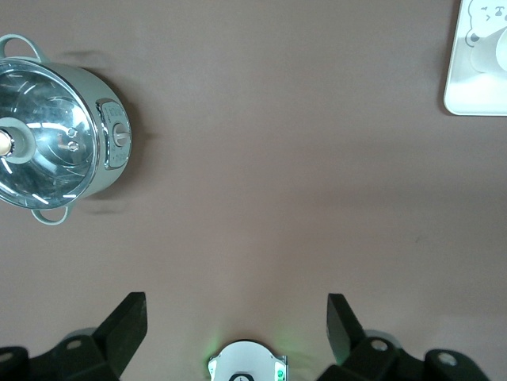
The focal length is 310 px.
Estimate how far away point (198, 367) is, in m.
0.768
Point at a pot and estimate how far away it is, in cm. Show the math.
Location: (55, 155)
Opposite edges: (66, 65), (66, 217)
Size in the image = 217 - 65 = 152 px
Actual size ≈ 26.0 cm
Depth = focal length · actual size / size in the image = 310 · 26.0 / 152 = 53.0 cm
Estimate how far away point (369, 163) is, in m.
0.607
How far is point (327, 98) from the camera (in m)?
0.579
